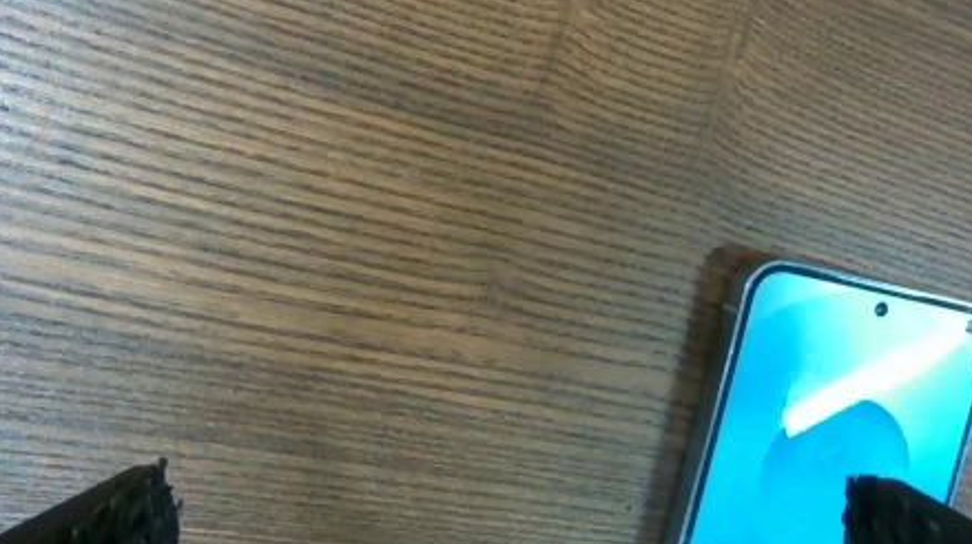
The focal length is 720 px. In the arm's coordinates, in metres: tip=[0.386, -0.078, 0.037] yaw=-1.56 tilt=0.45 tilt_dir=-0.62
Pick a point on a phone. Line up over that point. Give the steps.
Phone: pixel (822, 467)
Going straight down, the gripper lands at: (449, 404)
Gap right in the picture ≈ 0.083 m
Gap up in the picture ≈ -0.019 m
Picture right, in the arm's axes = (cos(yaw), sin(yaw)) = (cos(-1.56), sin(-1.56)) = (0.011, -1.000)
Picture up, in the arm's axes = (-sin(yaw), cos(yaw)) = (1.000, 0.011)
Move = gap right * picture right + gap up * picture up = 0.083 * (0.011, -1.000) + (-0.019) * (1.000, 0.011) = (-0.018, -0.083) m
Goal = tip + move = (0.386, -0.078) + (-0.018, -0.083) = (0.368, -0.161) m
Distance to move = sqrt((-0.018)^2 + (-0.083)^2) = 0.085 m
Lined up before the move (within 0.02 m)? 0.085 >= 0.02, so no
